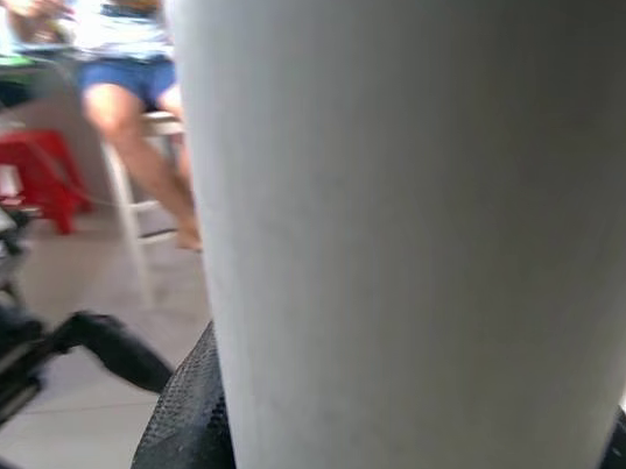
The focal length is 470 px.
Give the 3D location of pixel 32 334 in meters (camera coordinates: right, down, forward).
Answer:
(-0.149, 0.053, 0.254)

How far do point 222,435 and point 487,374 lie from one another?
0.04 metres

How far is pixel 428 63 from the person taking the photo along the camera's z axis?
3.8 cm

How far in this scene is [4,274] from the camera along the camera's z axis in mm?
236

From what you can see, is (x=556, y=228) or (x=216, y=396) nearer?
(x=556, y=228)

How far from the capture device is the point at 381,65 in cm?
3.9

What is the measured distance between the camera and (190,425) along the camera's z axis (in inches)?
2.46

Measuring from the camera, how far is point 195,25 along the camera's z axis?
0.148ft

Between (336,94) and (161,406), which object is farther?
(161,406)

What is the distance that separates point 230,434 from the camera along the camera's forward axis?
63 millimetres

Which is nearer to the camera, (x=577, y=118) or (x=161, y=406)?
(x=577, y=118)

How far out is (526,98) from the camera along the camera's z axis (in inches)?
1.50

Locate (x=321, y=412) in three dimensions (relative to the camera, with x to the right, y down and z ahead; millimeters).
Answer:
(1, 21, 56)

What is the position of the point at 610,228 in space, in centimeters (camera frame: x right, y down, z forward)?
(2.8, -0.1, 4.4)

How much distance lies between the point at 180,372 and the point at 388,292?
0.04 metres

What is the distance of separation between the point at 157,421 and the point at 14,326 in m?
0.23

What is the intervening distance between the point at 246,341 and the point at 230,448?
17mm

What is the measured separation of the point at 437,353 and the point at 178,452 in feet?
0.12

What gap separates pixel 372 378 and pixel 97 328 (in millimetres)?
233

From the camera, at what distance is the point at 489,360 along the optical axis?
5.0 cm

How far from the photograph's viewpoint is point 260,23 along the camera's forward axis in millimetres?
41
